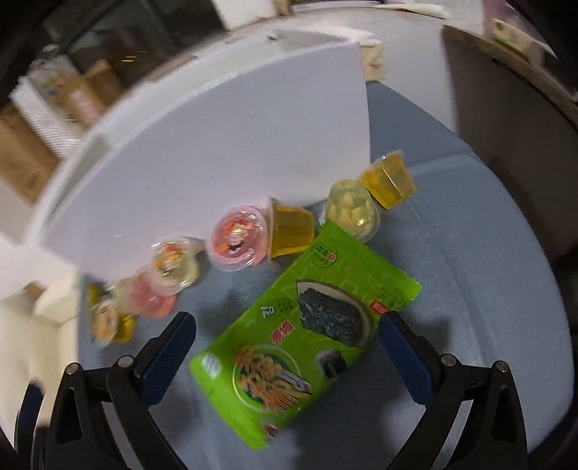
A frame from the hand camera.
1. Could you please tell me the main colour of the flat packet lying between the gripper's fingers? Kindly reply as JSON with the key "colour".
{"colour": "green"}
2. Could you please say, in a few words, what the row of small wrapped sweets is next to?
Next to the white container
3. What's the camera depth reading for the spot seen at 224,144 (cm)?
roughly 11.0 cm
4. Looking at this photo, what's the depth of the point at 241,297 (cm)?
roughly 16.3 cm
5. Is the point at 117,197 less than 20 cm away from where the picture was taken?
yes
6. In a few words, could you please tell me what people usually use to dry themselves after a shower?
A towel
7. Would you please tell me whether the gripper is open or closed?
It is open.
